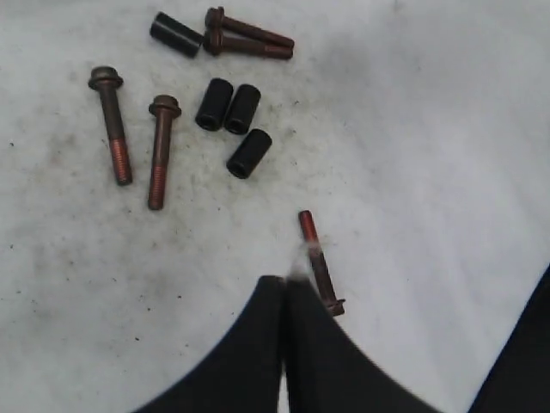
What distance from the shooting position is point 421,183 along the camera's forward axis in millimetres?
369

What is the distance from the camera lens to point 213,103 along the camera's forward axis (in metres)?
0.286

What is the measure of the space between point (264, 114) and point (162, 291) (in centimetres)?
14.9

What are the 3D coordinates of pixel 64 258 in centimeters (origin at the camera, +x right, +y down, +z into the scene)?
(-11.3, 3.8, 22.9)

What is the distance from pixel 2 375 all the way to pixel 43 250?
0.200 ft

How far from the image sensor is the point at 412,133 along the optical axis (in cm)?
38.5

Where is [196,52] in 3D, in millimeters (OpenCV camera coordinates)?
(-56, -95, 298)

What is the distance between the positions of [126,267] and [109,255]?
12 millimetres

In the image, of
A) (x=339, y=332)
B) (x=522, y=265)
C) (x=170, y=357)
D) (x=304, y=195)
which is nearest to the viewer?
(x=339, y=332)

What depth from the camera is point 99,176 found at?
25.1 cm

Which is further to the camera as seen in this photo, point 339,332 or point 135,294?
point 135,294

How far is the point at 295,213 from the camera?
30.2 cm

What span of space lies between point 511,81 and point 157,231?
0.436 m

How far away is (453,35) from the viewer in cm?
46.7

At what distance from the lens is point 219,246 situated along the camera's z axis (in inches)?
10.60

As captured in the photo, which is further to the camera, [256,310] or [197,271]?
[197,271]

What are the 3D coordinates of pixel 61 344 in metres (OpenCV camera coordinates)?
(-0.108, 0.079, 0.215)

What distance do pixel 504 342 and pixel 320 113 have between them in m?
0.239

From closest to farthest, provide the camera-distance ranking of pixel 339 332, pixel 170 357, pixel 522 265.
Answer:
pixel 339 332
pixel 170 357
pixel 522 265

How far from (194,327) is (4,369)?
93 mm

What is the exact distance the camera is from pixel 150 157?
0.882 ft

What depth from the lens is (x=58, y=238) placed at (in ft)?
0.758
